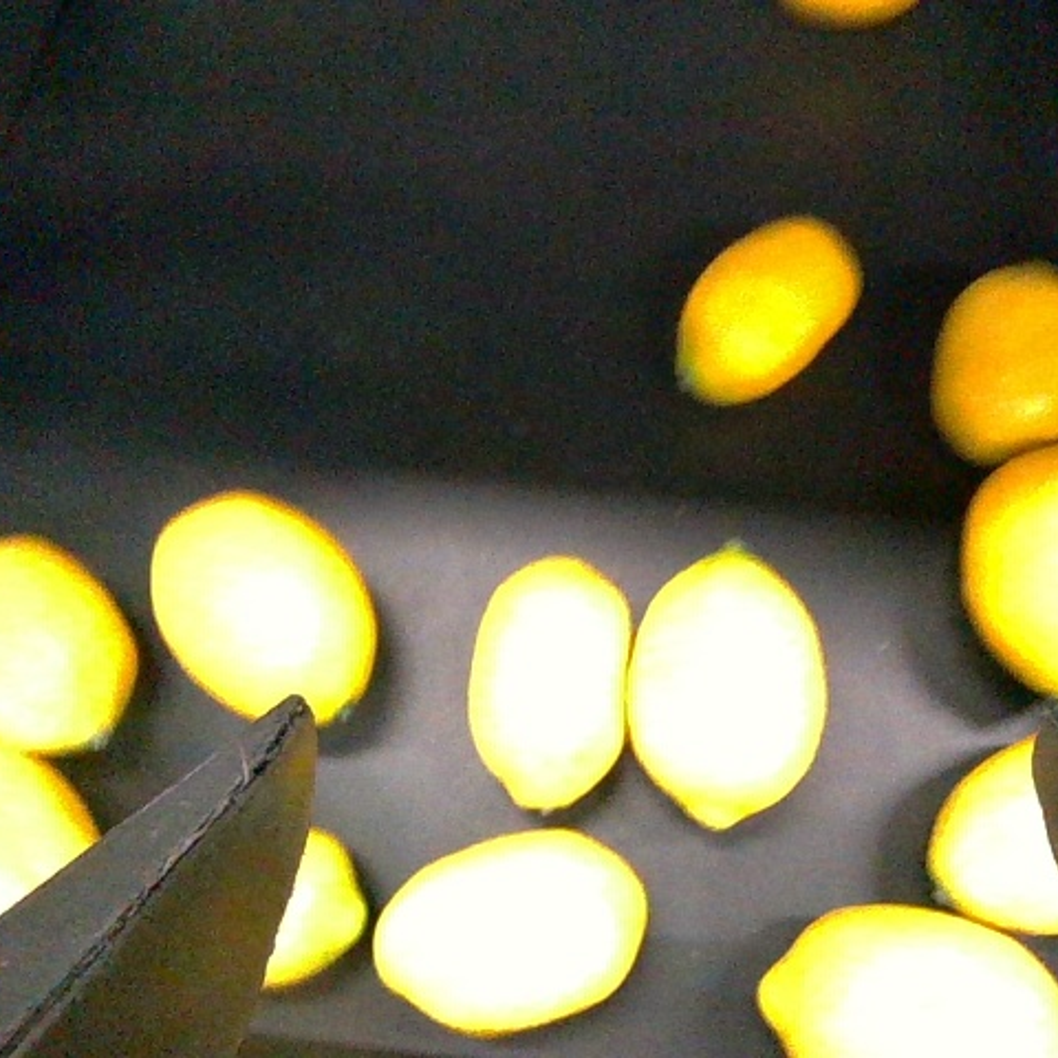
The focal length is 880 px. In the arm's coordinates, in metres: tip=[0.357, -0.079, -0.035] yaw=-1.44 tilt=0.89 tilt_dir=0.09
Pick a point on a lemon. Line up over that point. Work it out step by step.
Lemon: at (510, 935)
Going straight down, the gripper lands at: (594, 828)
Gap right in the picture ≈ -0.024 m
Gap up in the picture ≈ -0.030 m
Picture right, in the arm's axes = (cos(yaw), sin(yaw)) = (cos(-1.44), sin(-1.44)) = (0.130, -0.991)
Picture up, in the arm's axes = (-sin(yaw), cos(yaw)) = (0.991, 0.130)
Move = gap right × picture right + gap up × picture up = -0.024 × (0.130, -0.991) + (-0.030) × (0.991, 0.130) = (-0.033, 0.020) m
Target = tip + move = (0.357, -0.079) + (-0.033, 0.020) = (0.324, -0.059) m
Distance to move = √((-0.033)² + 0.020²) = 0.039 m
Already lined up (within 0.02 m)? 0.039 ≥ 0.02, so no
